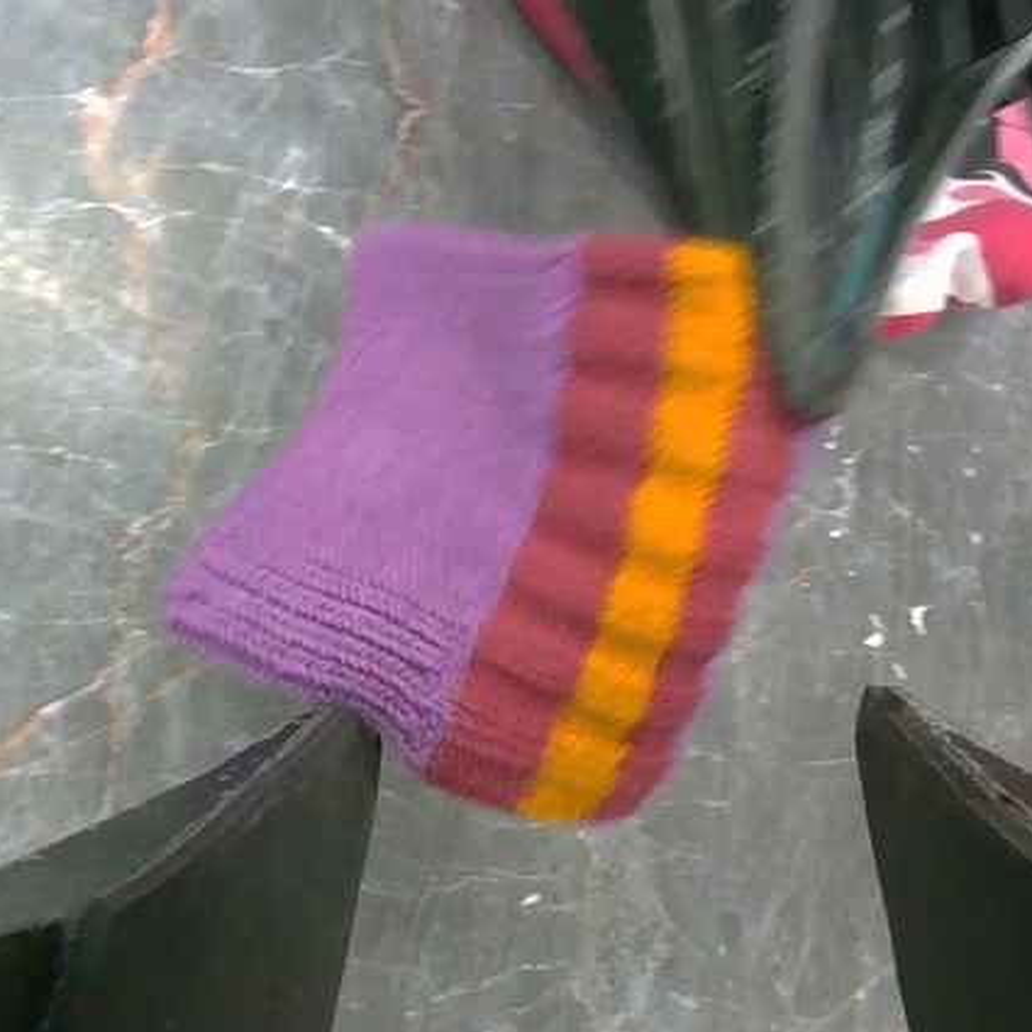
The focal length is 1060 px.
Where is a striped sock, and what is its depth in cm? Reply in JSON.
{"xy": [479, 562], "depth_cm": 13.8}
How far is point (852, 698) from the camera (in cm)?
37.8
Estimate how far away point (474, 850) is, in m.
0.297
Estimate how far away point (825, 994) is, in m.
0.367
